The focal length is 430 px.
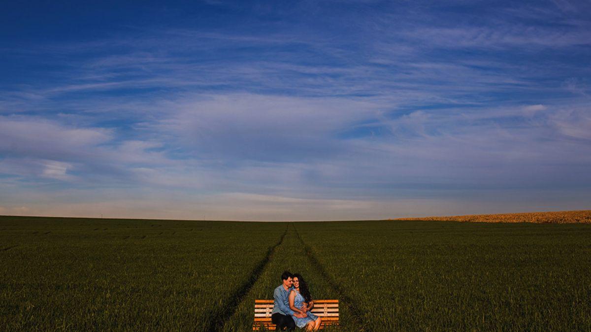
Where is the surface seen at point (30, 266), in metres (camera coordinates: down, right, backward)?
(4.76, -12.52, -20.41)

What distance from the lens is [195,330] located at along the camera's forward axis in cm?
874

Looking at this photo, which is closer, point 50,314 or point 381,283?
point 50,314

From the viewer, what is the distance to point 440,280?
15.1 m

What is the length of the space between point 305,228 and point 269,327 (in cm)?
6634

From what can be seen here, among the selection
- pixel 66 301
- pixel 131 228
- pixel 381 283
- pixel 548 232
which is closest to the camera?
pixel 66 301

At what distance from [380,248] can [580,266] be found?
13.0m

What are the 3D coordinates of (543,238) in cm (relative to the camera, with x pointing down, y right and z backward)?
(647, 2222, -3866)

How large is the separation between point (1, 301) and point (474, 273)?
52.4 feet

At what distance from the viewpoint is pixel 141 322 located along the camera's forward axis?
30.8 feet

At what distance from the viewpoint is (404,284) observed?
1403 centimetres

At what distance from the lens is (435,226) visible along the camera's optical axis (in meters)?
75.2

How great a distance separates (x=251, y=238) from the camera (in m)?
43.7

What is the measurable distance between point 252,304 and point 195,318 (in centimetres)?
202

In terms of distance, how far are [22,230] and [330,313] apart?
6139 centimetres

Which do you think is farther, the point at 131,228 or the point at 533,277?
the point at 131,228

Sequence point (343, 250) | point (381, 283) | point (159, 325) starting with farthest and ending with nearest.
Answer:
point (343, 250), point (381, 283), point (159, 325)

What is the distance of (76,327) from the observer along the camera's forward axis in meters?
9.19

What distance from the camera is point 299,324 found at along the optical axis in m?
8.59

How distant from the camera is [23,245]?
34781mm

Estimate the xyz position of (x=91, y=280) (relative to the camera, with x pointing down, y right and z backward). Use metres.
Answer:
(4.22, -7.55, -15.98)

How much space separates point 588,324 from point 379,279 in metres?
6.81
